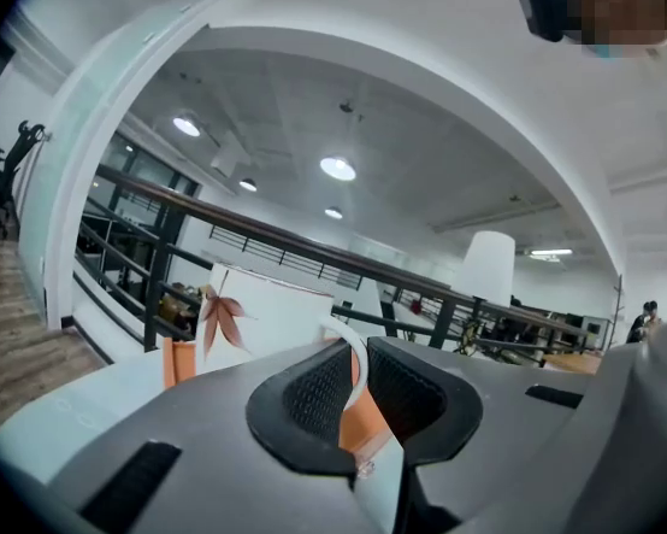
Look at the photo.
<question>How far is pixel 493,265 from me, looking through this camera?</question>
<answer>About 0.334 meters.</answer>
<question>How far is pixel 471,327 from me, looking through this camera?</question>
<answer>About 0.378 meters.</answer>
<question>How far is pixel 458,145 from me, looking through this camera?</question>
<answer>About 2.071 meters.</answer>
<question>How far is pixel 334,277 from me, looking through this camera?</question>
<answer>About 6.255 meters.</answer>
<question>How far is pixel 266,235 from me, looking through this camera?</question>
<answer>About 0.671 meters.</answer>
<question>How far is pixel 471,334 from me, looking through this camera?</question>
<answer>About 0.376 meters.</answer>
